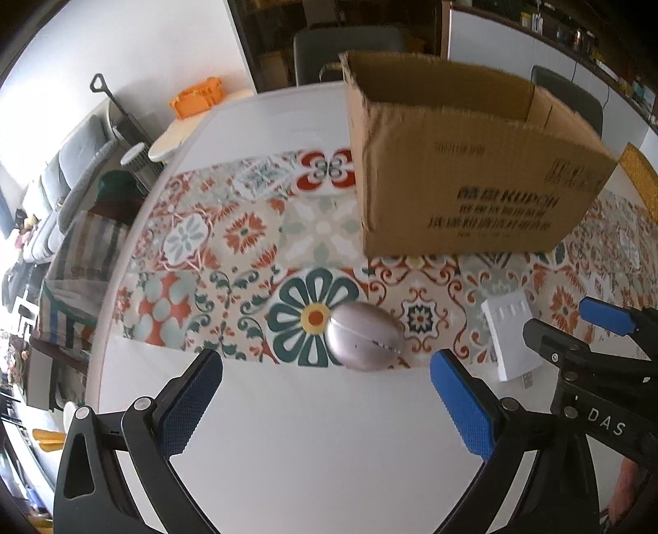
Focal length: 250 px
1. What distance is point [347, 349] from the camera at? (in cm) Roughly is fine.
18 cm from the camera.
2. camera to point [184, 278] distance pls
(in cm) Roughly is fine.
Close to 26 cm.
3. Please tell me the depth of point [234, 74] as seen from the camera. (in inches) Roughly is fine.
Maybe 41 in.
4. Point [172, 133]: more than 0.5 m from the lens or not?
yes
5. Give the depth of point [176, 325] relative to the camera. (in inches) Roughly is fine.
9 in.
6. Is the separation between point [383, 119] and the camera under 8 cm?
no
